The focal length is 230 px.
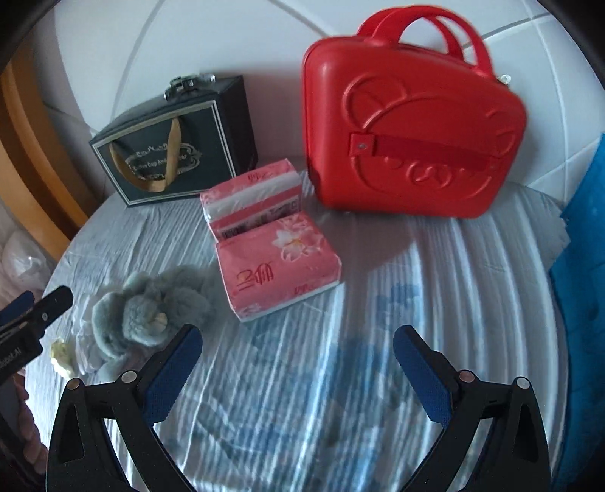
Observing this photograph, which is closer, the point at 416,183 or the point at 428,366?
the point at 428,366

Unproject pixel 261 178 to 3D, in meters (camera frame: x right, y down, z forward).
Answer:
(-0.045, -0.090, 0.261)

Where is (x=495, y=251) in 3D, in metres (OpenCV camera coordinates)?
(0.331, -0.007, 0.289)

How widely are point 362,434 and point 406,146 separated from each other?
1.037ft

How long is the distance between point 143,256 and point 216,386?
22.2cm

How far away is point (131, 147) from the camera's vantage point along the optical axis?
0.257 metres

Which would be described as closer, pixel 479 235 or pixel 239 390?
pixel 239 390

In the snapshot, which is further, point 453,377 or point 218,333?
point 218,333

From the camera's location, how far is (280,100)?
329 millimetres

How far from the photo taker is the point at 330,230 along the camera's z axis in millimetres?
323

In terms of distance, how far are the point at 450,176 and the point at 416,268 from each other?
0.435 feet

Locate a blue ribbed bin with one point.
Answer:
(582,284)

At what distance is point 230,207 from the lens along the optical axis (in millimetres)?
251

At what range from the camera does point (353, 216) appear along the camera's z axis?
0.340 m

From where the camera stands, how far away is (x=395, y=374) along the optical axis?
21.5 centimetres

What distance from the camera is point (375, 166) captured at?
0.254m

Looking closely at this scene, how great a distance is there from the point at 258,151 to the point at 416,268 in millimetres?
346

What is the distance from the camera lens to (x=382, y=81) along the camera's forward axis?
0.166m
